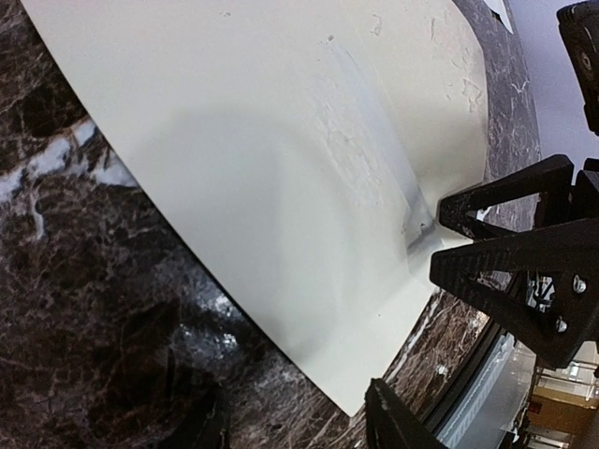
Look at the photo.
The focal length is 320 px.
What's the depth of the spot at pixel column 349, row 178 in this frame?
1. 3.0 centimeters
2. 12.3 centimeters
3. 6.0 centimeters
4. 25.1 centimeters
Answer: 2.
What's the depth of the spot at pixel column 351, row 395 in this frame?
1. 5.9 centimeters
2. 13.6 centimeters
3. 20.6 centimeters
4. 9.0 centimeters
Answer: 2.
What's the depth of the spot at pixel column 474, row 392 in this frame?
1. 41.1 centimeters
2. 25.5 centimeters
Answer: 2.
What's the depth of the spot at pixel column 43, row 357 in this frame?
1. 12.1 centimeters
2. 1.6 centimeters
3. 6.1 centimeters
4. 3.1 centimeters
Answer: 3.
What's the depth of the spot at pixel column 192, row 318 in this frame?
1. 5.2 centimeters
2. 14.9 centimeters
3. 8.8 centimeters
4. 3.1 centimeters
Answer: 3.
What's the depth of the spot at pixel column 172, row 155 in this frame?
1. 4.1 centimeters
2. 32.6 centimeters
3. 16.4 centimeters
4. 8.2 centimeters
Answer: 4.
